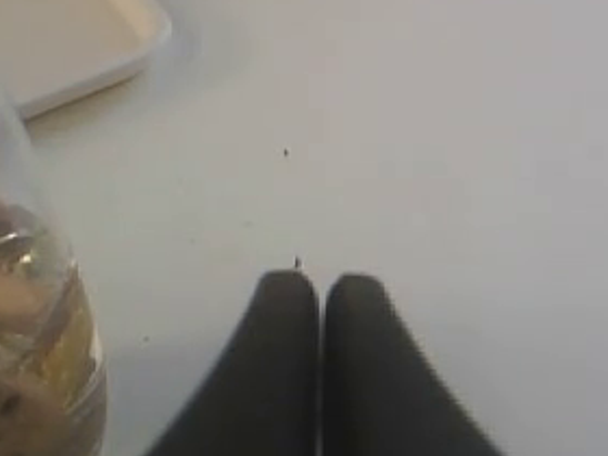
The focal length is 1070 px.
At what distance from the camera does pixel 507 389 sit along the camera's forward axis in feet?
1.039

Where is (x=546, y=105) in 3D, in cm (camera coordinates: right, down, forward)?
(9.2, -4.7, 40.5)

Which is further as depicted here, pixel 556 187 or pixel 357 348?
pixel 556 187

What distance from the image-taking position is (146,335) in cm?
35.5

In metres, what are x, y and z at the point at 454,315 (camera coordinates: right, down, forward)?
(0.047, 0.027, 0.339)

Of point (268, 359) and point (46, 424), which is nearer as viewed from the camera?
point (268, 359)

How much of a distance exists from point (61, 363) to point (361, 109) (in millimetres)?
187

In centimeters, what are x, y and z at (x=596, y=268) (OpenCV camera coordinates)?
(9.2, 1.2, 34.3)

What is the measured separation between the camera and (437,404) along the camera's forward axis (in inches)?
3.57

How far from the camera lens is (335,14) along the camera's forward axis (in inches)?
18.74

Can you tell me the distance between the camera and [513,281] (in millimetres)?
345

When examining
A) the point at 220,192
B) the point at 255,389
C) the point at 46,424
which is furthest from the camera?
the point at 220,192

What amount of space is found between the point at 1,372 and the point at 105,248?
13.2cm

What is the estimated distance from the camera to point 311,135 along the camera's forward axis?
1.365 feet

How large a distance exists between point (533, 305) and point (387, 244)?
54 millimetres

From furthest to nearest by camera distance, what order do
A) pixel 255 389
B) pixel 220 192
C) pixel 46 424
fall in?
pixel 220 192, pixel 46 424, pixel 255 389

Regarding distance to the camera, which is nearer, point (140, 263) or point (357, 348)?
point (357, 348)

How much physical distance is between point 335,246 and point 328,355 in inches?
10.65

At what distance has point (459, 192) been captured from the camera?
0.379m

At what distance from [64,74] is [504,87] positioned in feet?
0.636

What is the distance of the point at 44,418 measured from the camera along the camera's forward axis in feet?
0.921

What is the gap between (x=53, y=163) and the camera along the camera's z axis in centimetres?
43.0
